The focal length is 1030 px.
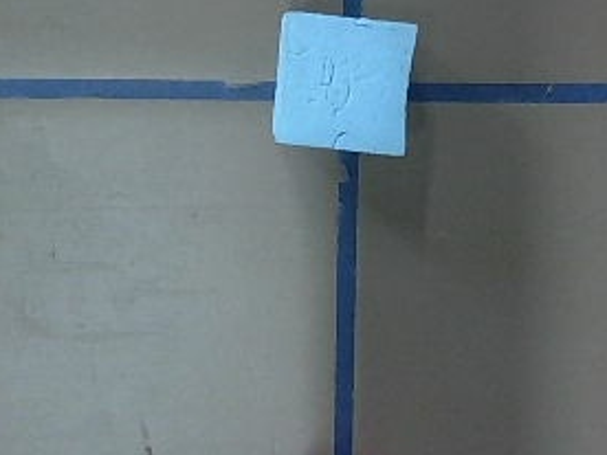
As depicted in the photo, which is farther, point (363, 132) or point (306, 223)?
point (306, 223)

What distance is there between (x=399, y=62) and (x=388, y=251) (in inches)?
4.66

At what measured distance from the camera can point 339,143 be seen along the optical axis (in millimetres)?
472

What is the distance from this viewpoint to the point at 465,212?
1.755 ft

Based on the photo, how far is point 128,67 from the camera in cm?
51.0

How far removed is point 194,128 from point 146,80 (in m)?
0.03

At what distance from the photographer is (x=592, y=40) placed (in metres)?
0.51

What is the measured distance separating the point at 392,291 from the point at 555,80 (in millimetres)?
137

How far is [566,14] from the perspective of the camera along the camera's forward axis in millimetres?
508

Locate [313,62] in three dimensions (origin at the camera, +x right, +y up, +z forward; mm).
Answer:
(4, 74, 460)

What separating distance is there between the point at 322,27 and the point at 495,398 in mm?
232

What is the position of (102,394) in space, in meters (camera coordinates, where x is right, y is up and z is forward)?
(-0.107, -0.089, 0.556)

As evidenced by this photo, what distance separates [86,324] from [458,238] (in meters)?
0.20

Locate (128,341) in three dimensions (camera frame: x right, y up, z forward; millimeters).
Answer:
(-92, -60, 549)

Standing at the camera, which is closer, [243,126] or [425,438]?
[243,126]

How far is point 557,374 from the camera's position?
0.56m

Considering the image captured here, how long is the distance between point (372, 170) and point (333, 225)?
35 millimetres

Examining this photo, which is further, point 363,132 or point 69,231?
point 69,231

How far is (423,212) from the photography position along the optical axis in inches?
21.03

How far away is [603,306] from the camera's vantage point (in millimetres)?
552

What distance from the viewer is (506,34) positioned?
51.0 cm

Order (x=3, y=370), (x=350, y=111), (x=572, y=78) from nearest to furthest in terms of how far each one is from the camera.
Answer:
(x=350, y=111)
(x=572, y=78)
(x=3, y=370)

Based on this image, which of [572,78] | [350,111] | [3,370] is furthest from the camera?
[3,370]
